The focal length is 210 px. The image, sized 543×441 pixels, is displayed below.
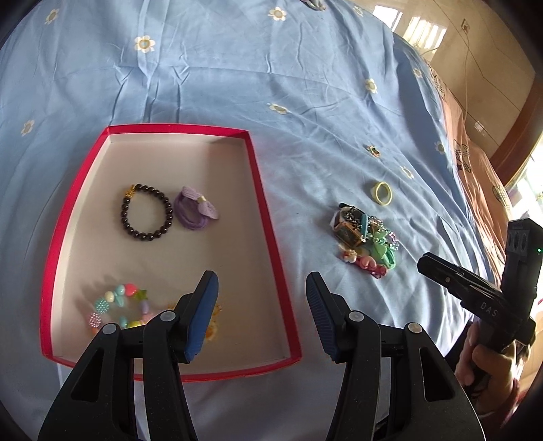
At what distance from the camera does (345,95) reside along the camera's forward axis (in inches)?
17.41

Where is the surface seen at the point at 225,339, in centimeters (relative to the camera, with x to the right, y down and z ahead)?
(-3.0, 9.3, 14.9)

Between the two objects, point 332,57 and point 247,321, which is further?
point 332,57

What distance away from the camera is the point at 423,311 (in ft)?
0.63

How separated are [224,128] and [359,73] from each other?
46.5 centimetres

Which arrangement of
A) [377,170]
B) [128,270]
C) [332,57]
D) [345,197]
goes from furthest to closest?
[332,57], [377,170], [345,197], [128,270]

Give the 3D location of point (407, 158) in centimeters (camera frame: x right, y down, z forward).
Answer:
(43.3, -19.1, 49.1)

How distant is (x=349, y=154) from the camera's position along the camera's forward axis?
346 millimetres

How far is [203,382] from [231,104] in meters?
0.41

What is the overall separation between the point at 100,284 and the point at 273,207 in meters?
0.20

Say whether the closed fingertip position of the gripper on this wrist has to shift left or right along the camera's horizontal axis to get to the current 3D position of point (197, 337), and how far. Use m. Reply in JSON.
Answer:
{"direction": "left", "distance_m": 0.026}

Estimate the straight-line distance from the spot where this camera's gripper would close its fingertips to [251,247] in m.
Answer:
0.07

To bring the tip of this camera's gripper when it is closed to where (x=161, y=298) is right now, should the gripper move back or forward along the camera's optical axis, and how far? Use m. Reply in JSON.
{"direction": "forward", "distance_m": 0.022}

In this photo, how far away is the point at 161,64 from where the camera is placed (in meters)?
0.29

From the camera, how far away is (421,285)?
0.22m

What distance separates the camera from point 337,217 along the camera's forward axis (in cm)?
26.0

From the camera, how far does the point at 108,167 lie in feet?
0.68

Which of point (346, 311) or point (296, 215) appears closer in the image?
point (346, 311)

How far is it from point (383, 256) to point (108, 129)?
0.40 metres

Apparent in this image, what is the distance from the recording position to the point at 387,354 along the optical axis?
0.06m

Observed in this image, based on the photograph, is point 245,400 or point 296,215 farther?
point 296,215

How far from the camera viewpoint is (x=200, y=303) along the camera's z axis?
85mm

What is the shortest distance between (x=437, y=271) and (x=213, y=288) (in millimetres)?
197

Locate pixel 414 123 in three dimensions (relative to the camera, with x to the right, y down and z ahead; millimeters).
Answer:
(508, -330, 500)

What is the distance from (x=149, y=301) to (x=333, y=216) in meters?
0.23

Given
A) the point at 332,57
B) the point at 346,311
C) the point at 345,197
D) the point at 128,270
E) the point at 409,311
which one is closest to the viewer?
the point at 346,311

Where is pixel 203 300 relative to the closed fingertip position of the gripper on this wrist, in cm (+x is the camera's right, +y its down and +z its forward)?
(-2.7, 0.0, -4.2)
